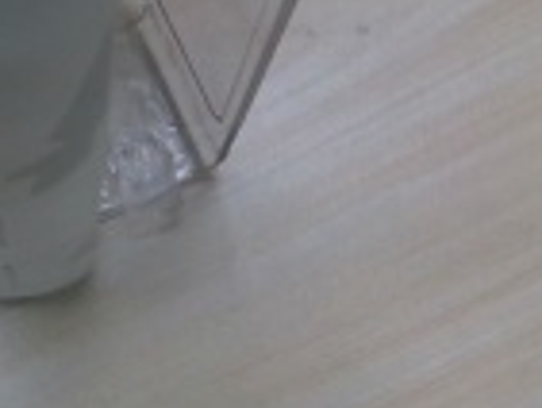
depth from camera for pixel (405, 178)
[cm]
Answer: It's 23 centimeters away.
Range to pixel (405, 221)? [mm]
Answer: 227 millimeters, roughly.
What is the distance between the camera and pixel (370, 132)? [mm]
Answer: It's 232 millimeters away.
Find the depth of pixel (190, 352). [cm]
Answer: Roughly 21 centimeters from the viewpoint.
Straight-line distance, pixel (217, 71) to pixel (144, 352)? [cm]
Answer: Around 7 centimeters, point to point.
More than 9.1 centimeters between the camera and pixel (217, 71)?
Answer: yes
